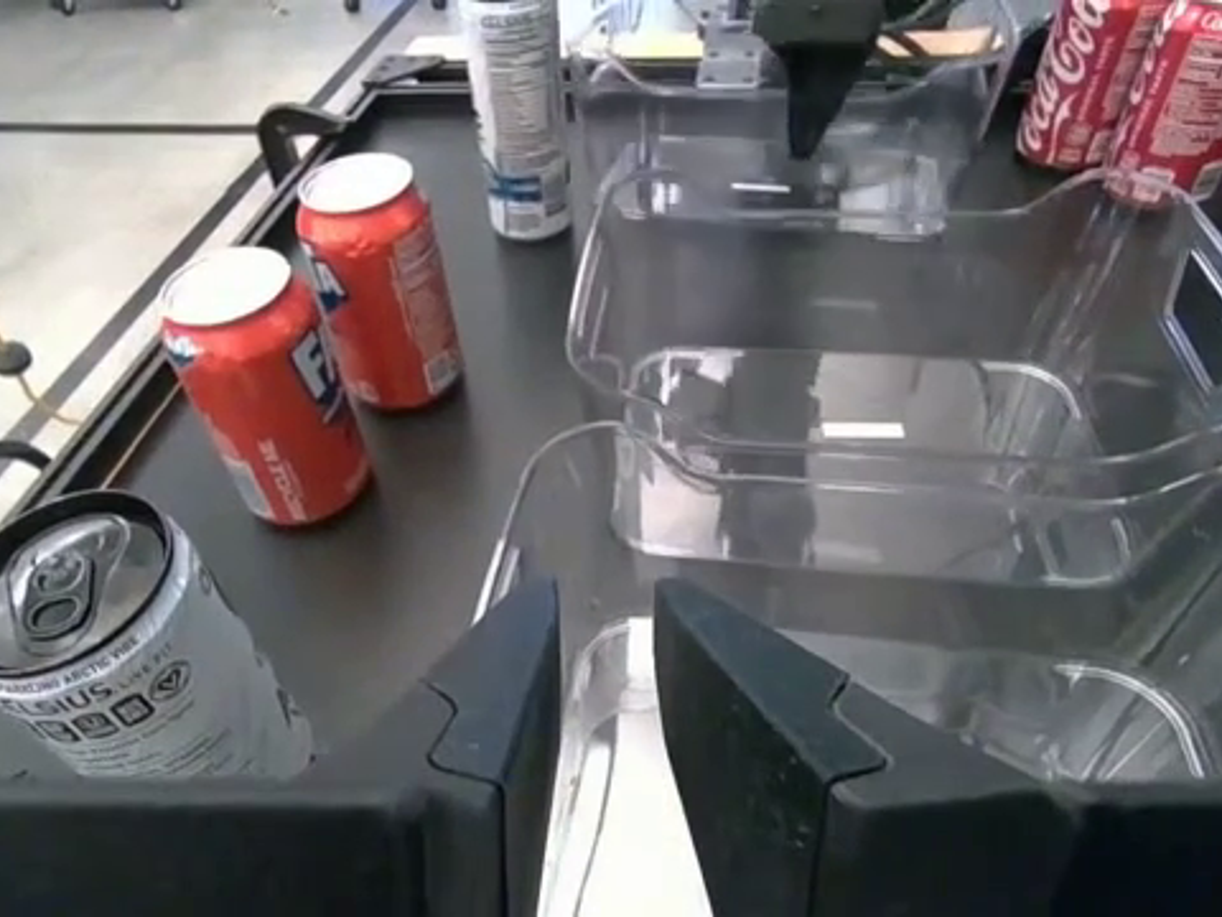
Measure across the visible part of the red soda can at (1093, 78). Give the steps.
Real size ≈ 5.8 cm
Edges: (1043, 58), (1125, 92)
Size in pixels = √((1125 − 1043)² + (92 − 58)²) = 89 px
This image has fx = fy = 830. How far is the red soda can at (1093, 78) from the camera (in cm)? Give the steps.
Depth = focal length × real size / size in pixels = 830 × 5.8 / 89 = 54.1 cm
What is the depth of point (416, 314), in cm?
41.8
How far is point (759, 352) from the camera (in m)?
0.471
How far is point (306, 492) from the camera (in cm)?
39.3
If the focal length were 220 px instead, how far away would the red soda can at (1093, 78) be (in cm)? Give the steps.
Depth = focal length × real size / size in pixels = 220 × 5.8 / 89 = 14.3 cm
